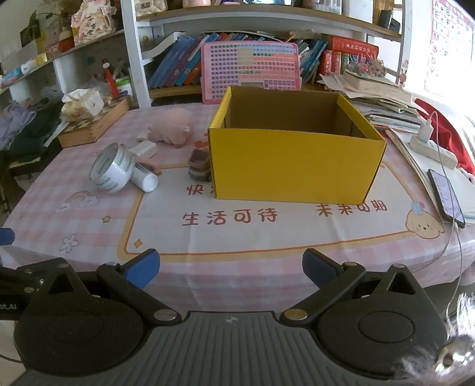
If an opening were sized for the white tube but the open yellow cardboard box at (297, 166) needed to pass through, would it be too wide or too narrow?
Too narrow.
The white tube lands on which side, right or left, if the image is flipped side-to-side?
Right.
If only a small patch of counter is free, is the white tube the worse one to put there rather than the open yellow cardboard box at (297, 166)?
No.
